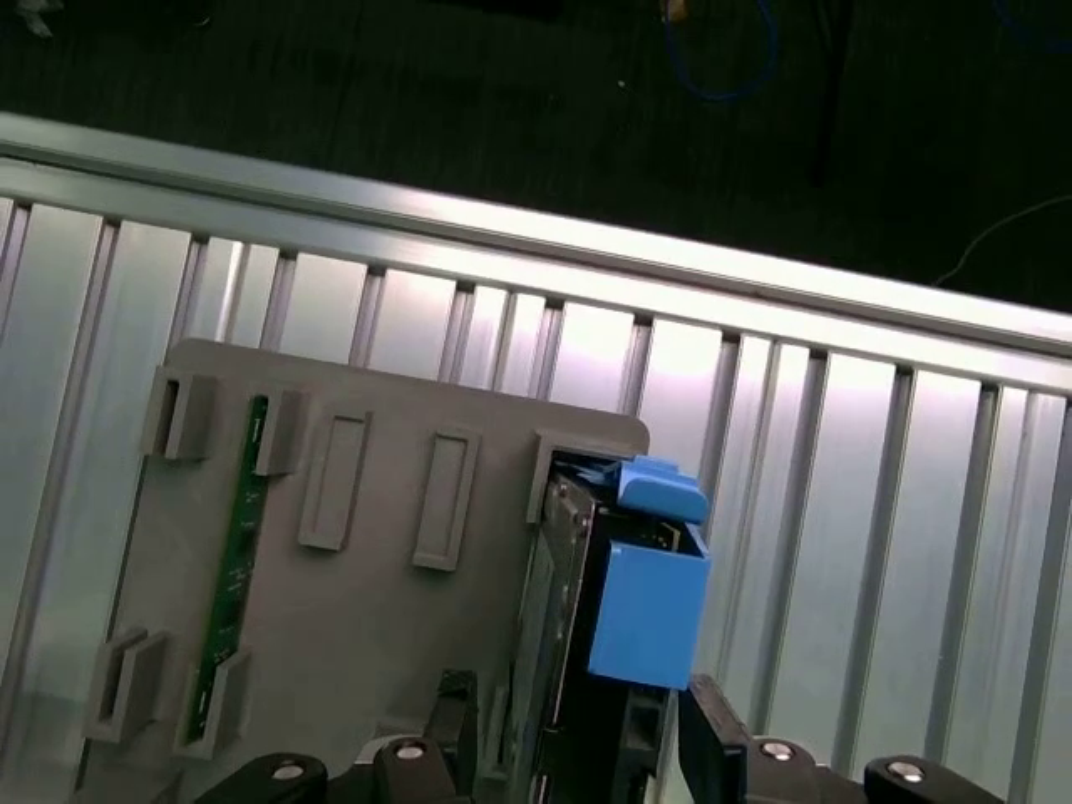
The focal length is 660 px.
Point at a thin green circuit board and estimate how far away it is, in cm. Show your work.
Pixel: (252, 489)
Edge pixels: (203, 733), (267, 408)
Size in the image = sqrt((267 - 203)^2 + (733 - 408)^2) = 331 px
True size: about 12.8 cm
Depth = focal length * true size / size in the image = 660 * 12.8 / 331 = 25.5 cm
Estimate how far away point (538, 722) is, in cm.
13.6
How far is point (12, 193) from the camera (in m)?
0.285
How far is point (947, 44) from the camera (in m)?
1.139
